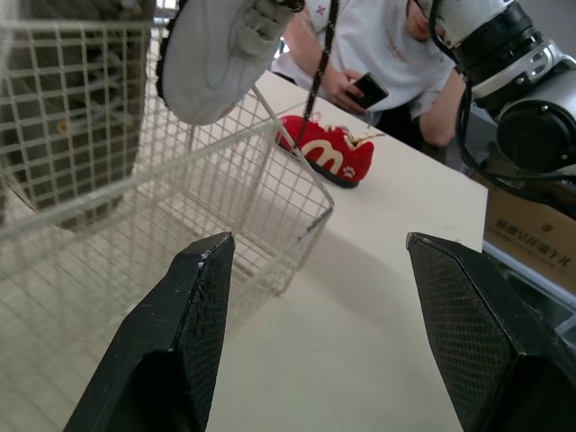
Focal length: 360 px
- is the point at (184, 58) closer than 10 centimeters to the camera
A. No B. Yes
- A. No
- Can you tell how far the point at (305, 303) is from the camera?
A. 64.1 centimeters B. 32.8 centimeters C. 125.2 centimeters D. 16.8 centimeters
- B. 32.8 centimeters
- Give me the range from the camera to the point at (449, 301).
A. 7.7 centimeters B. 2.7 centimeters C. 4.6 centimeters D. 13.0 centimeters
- A. 7.7 centimeters
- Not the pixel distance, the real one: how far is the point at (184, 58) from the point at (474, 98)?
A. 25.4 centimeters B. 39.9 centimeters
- A. 25.4 centimeters
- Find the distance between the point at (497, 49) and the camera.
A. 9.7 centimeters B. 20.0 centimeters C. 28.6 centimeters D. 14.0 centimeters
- C. 28.6 centimeters
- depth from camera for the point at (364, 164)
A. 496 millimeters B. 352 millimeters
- A. 496 millimeters
